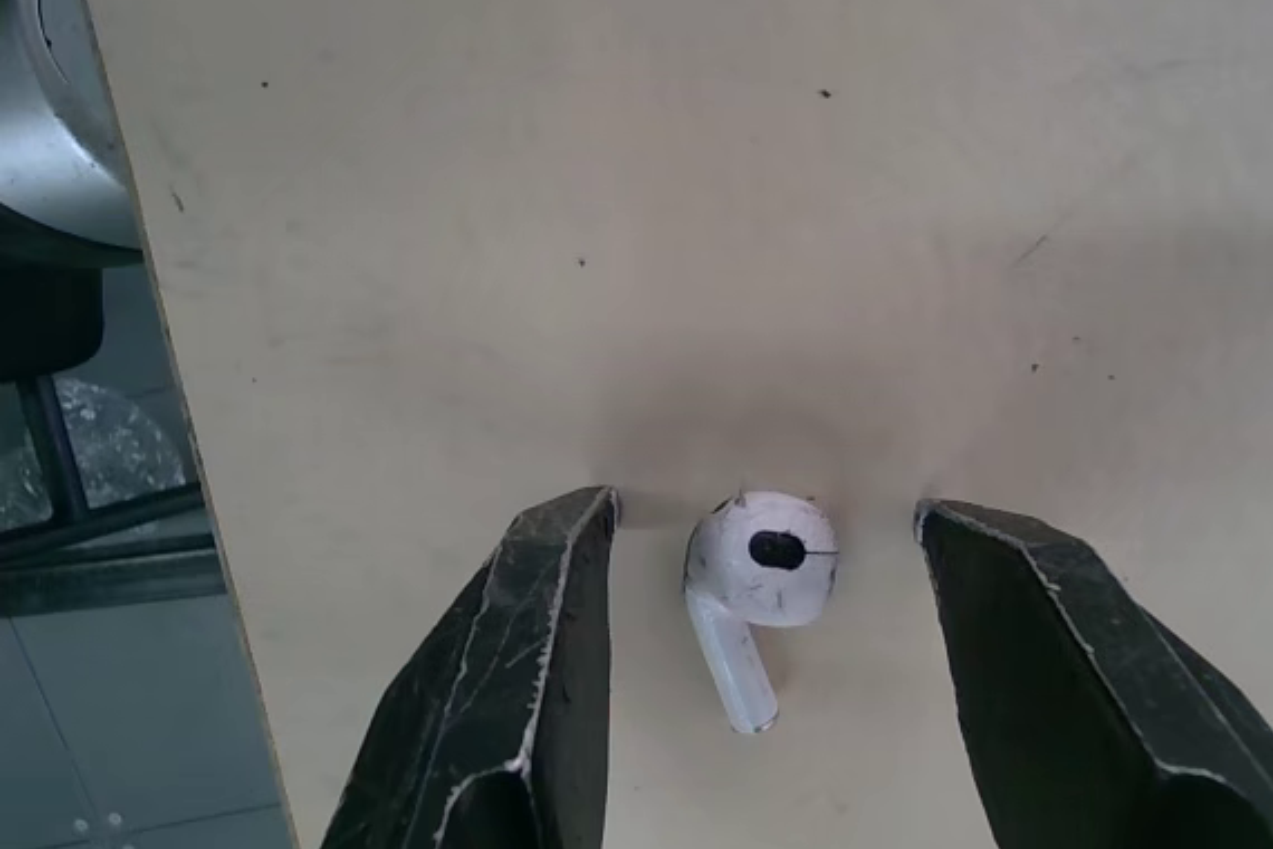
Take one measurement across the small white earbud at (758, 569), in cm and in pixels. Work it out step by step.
Actual span ≈ 2.3 cm
Endpoints: (712, 674), (791, 494)
Span in the image = sqrt((791 - 712)^2 + (674 - 494)^2) = 197 px
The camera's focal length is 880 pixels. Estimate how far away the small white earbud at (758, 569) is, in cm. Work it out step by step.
Distance = focal length * actual span / span in the image = 880 * 2.3 / 197 = 10.3 cm
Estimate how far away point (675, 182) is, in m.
0.089
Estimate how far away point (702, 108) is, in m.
0.087
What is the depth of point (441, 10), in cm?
8.6
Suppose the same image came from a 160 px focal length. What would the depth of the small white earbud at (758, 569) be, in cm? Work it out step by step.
Distance = focal length * actual span / span in the image = 160 * 2.3 / 197 = 1.9 cm
